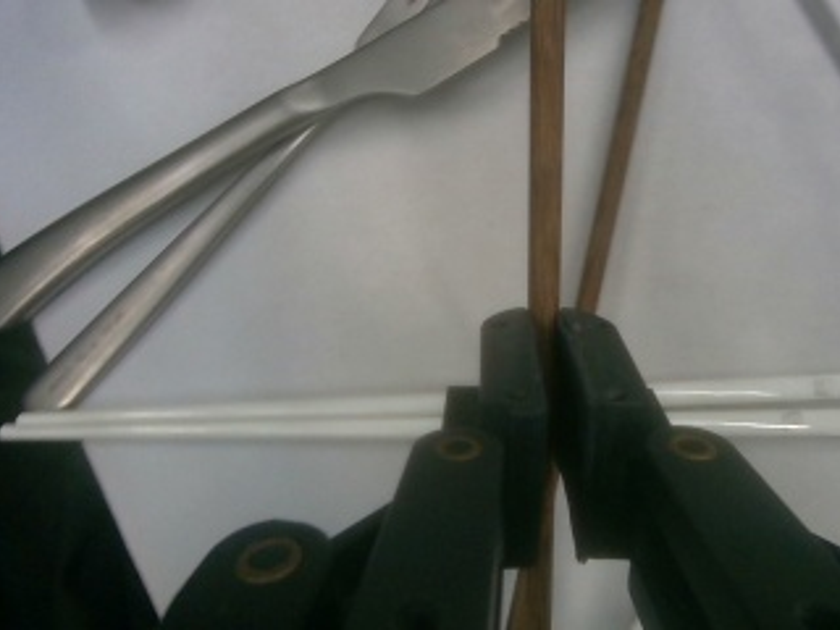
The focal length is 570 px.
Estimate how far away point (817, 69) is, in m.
0.17
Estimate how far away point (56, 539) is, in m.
0.20
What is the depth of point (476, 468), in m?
0.06
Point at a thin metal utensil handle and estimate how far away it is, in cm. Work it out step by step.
Pixel: (90, 355)
Edges: (40, 409), (289, 139)
Size in pixels = √((289 - 40)² + (409 - 139)²) = 367 px
Physical size ≈ 10.1 cm
Distance from the camera = focal length × physical size / size in pixels = 570 × 10.1 / 367 = 15.7 cm
